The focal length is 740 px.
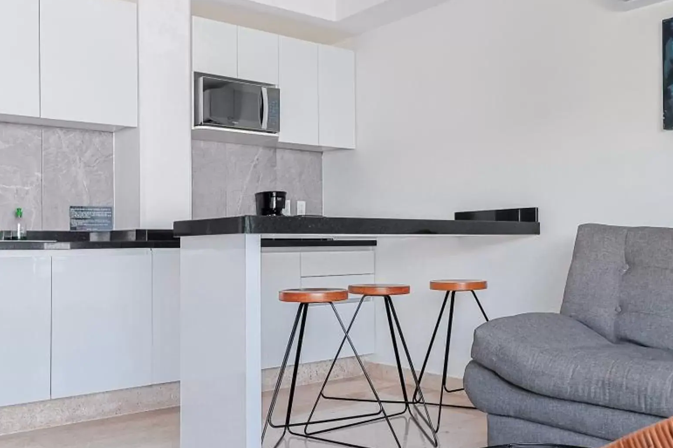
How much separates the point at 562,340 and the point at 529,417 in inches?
12.9

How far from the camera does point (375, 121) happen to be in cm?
523

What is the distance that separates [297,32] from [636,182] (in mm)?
2950

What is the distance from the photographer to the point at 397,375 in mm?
4822

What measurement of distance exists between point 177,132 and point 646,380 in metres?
3.13

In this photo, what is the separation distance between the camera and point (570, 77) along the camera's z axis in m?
3.88

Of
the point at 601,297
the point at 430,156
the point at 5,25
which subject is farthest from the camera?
the point at 430,156

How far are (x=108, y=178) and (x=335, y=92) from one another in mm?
1681

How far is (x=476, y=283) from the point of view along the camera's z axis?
3.65 meters

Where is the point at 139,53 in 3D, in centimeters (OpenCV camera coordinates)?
(-114, -99, 441)

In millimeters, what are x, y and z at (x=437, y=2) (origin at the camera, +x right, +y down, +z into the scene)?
(646, -1399, 4661)

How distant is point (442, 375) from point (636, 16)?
228cm

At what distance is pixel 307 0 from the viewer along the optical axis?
4.95 metres

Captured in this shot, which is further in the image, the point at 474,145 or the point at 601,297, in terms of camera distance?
the point at 474,145

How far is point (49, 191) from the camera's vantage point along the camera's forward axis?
14.6 ft

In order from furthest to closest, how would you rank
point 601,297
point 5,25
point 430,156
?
point 430,156 → point 5,25 → point 601,297

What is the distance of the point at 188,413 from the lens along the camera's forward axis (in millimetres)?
3176

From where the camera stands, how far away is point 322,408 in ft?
13.5

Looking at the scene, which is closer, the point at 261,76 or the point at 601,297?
the point at 601,297

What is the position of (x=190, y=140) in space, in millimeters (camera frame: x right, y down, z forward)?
(-896, -515, 4636)

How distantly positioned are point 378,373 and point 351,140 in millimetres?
1682

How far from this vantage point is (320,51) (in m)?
5.24

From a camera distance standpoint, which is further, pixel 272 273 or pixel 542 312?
pixel 272 273
